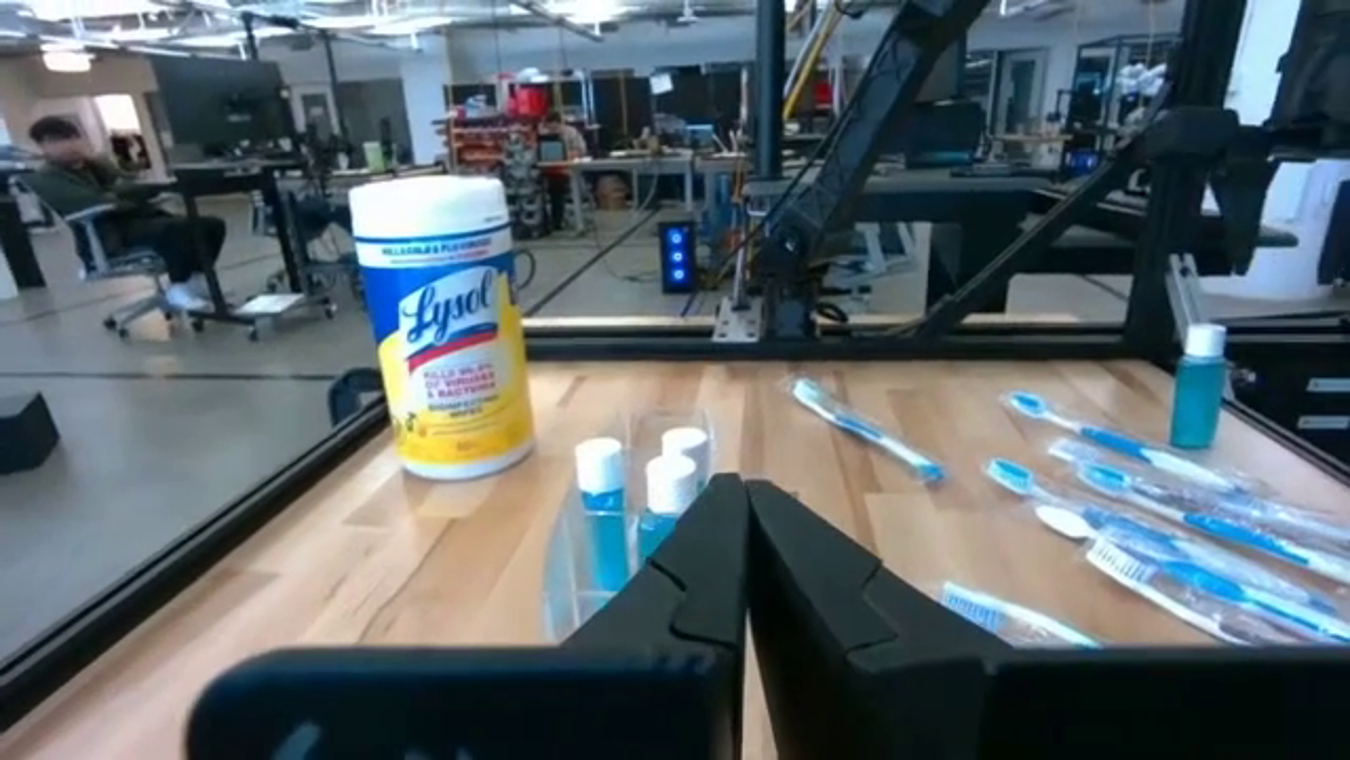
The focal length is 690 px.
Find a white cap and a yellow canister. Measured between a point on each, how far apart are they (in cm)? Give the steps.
White cap: pixel (671, 473), depth ≈ 31.3 cm
Yellow canister: pixel (429, 220), depth ≈ 45.2 cm
Offset in the image plane ≈ 22.1 cm
Depth offset = 45.2 − 31.3 = 13.9 cm
Straight-line distance = √(offset in the image plane² + depth offset²) = √(22.1² + 13.9²) = 26.1 cm
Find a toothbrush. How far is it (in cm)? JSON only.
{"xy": [808, 391], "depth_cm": 62.9}
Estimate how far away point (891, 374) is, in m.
0.672
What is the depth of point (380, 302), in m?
0.481
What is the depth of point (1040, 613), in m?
0.346
